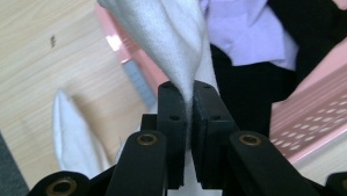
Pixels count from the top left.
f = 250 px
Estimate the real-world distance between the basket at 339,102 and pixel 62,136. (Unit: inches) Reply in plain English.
Measured point to point, the basket at 339,102 and pixel 62,136 are 12 inches apart.
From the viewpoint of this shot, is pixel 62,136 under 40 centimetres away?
yes
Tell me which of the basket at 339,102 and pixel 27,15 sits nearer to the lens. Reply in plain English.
Of the basket at 339,102 and pixel 27,15, nearest the camera position is the basket at 339,102.
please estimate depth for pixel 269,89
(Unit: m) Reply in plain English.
In this image, the depth of pixel 269,89 is roughly 0.28 metres.
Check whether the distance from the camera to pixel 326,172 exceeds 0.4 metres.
no
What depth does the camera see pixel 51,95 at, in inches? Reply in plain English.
The estimated depth of pixel 51,95 from the camera is 12 inches.
